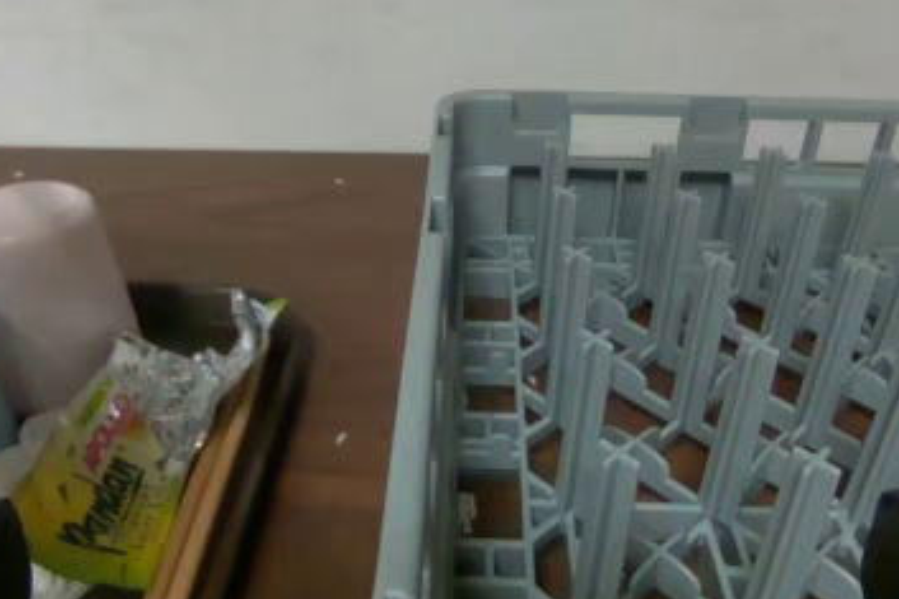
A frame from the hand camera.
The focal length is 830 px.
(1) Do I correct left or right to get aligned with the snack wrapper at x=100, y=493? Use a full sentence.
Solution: In this image, the snack wrapper sits on the gripper's left.
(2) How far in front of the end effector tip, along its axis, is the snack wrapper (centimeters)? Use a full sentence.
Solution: In the pointing direction, the distance still to close between the jaws and the snack wrapper is 16.3 centimeters.
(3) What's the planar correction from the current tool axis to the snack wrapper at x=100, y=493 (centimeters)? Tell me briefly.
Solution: You'd move 12.6 centimeters left and 12.7 centimeters down.
